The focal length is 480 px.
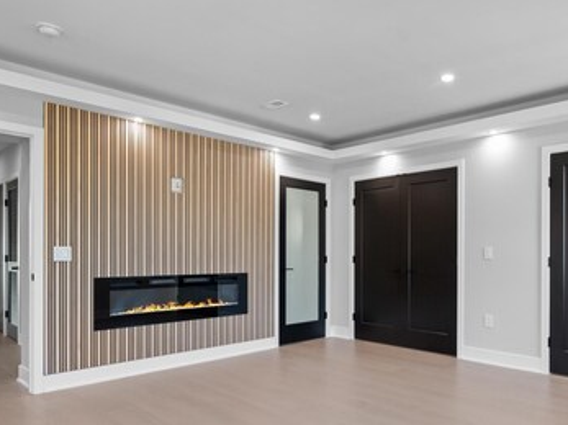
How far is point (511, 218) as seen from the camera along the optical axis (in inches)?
187

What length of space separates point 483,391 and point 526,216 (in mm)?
1868

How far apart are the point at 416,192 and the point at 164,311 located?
314cm

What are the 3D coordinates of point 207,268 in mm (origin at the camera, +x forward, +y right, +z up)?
(5524, -803, -634)

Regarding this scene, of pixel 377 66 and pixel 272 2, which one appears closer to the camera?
pixel 272 2

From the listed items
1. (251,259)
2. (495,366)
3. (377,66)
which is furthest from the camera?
(251,259)

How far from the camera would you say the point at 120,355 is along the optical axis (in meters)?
4.91

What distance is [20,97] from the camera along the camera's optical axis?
4.54 meters

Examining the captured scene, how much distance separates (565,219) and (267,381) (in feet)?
10.5

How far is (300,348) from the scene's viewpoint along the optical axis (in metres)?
5.91

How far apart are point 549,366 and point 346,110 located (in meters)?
3.36

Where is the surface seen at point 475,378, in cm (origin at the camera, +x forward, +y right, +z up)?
(427, 182, -158)

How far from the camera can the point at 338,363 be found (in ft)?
16.6

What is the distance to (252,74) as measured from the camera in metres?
4.32

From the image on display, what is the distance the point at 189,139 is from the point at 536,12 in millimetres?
3704

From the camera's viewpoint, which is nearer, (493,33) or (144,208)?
(493,33)

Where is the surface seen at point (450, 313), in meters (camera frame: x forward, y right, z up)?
(5.26, 1.92, -1.16)

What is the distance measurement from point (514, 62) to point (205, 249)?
363 cm

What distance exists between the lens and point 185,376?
477 cm

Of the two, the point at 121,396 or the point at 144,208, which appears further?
the point at 144,208

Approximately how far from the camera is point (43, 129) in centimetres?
464

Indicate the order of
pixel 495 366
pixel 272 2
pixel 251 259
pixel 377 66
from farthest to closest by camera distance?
1. pixel 251 259
2. pixel 495 366
3. pixel 377 66
4. pixel 272 2

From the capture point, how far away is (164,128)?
17.6 feet
